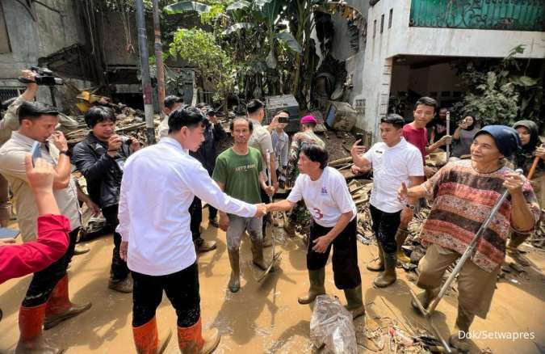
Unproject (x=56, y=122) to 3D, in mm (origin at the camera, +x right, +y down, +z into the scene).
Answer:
(-1980, -499, 2588)

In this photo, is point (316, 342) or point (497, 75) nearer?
point (316, 342)

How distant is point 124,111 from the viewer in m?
11.7

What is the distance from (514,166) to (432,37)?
4166 mm

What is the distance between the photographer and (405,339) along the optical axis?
2783mm

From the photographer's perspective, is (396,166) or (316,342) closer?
(316,342)

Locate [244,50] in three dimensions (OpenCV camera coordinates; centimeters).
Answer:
(-104, -467, 1045)

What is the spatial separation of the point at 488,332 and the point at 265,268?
8.42 feet

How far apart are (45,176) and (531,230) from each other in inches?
131

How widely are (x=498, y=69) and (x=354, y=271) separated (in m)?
7.62

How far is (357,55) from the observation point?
10078 millimetres

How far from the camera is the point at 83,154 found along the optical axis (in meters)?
3.21

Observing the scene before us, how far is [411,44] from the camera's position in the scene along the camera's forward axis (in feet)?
22.5

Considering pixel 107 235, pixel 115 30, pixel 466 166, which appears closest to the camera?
pixel 466 166

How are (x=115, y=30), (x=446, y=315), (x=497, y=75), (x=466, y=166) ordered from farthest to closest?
(x=115, y=30) > (x=497, y=75) > (x=446, y=315) > (x=466, y=166)

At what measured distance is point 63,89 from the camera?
11.7 meters

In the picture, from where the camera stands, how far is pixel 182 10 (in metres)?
9.55

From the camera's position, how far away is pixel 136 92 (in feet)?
47.4

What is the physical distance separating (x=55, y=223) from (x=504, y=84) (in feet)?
30.9

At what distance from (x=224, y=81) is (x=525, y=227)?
345 inches

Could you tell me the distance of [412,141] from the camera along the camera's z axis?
3924 millimetres

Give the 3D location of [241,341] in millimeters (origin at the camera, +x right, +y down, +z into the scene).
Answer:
(-312, 1630, 2805)

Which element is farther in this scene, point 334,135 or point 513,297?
point 334,135
